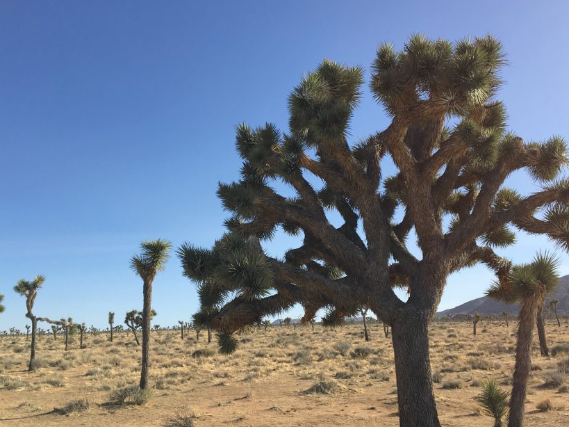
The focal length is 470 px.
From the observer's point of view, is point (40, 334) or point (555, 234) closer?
point (555, 234)

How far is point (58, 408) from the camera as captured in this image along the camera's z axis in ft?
51.3

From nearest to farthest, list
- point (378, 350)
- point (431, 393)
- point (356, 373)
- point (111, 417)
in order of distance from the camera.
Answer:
point (431, 393) → point (111, 417) → point (356, 373) → point (378, 350)

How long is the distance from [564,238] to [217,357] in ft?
81.1

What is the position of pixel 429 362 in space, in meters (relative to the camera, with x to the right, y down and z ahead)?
(2.81, 2.90, 9.11)

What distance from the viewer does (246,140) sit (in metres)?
11.9

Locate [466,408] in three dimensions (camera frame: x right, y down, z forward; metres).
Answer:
(5.43, 5.81, 13.92)

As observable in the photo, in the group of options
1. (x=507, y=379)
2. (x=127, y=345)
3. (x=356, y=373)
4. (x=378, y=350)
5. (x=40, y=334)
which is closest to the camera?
(x=507, y=379)

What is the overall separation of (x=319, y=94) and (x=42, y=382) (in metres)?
19.8

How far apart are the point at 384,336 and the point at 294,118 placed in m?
39.7

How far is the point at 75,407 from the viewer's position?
15.2 meters

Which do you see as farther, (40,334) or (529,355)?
(40,334)

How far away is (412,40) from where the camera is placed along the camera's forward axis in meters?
9.67

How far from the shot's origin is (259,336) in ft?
166

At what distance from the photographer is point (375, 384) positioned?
19624 mm

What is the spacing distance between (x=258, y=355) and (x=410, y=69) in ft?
82.5

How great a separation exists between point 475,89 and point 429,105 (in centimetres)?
86

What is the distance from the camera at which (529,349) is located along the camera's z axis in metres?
9.85

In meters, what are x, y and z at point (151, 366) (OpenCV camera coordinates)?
(-7.68, 8.83, 27.09)

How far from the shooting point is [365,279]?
979 cm

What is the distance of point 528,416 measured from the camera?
1218cm

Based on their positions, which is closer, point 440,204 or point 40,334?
point 440,204

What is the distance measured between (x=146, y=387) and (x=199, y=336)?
33525 mm
